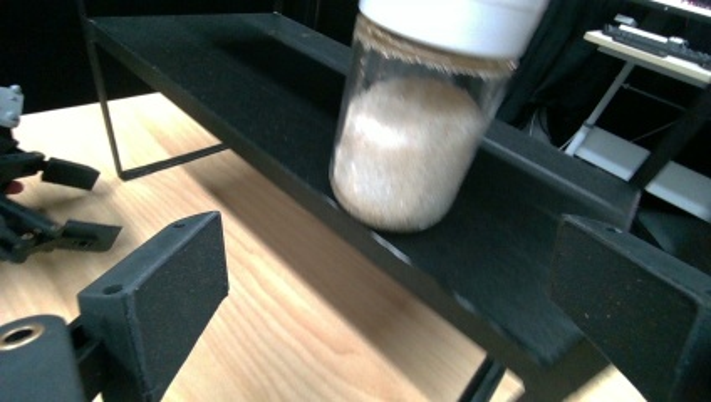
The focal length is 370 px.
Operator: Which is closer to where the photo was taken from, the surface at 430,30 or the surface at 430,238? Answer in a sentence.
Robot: The surface at 430,30 is in front.
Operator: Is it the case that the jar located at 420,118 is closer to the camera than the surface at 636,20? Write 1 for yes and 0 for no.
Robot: 1
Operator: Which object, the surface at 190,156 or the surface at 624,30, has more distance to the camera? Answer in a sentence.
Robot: The surface at 624,30 is further away.
